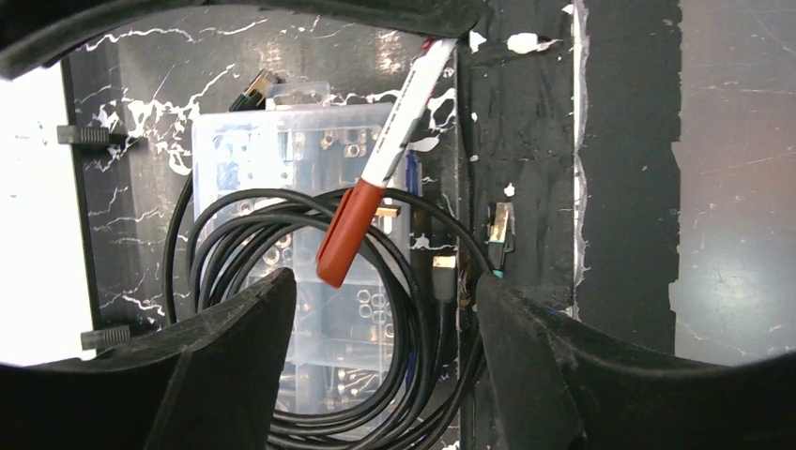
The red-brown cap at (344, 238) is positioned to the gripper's left.
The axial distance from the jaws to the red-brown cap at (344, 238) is 10 mm.
